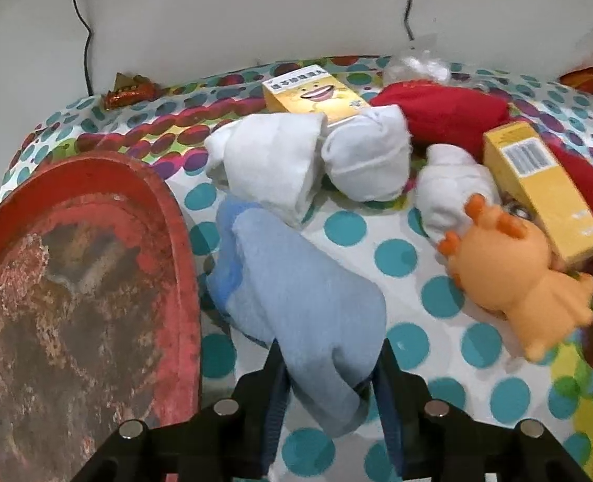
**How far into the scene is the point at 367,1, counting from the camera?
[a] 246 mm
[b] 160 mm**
[a] 246 mm

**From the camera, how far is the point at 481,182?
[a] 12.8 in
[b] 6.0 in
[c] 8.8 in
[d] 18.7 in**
[b] 6.0 in

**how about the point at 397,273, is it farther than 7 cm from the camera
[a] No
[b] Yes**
[b] Yes

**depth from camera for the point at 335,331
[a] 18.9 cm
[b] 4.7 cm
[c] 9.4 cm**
[c] 9.4 cm

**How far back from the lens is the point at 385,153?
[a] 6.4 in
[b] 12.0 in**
[a] 6.4 in

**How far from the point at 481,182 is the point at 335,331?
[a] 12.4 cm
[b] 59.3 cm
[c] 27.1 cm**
[a] 12.4 cm

